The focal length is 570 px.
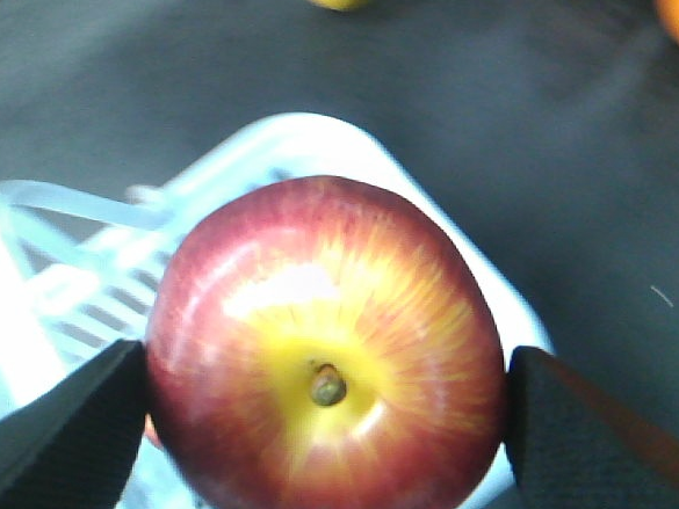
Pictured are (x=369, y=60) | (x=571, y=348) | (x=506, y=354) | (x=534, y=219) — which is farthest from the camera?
(x=369, y=60)

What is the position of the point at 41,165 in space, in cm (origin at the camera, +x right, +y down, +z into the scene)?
(-27.1, -8.2, 52.4)

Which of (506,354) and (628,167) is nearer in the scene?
(506,354)

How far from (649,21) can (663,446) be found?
50.7 centimetres

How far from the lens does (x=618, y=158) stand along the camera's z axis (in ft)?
1.450

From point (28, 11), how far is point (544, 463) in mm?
683

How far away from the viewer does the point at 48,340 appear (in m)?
0.216

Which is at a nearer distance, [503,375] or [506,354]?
[503,375]

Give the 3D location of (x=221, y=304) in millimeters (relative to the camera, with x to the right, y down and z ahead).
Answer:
(-22, 9, 107)

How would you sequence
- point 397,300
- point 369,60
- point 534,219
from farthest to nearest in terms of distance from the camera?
point 369,60 > point 534,219 > point 397,300

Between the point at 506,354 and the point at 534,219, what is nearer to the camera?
the point at 506,354

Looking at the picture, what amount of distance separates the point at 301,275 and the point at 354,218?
0.015 m

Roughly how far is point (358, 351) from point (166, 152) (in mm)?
446

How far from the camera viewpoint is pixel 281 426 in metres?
0.106

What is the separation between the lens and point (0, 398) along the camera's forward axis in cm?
31.6

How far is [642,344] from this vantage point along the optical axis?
1.272 ft

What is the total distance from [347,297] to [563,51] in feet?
1.514

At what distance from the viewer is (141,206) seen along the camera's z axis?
289mm

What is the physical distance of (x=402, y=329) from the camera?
0.342 feet

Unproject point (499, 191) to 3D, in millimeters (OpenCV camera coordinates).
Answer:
(124, -49, 446)

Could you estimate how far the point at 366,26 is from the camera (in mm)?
528

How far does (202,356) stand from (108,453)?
0.87 inches

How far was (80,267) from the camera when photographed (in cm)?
28.0
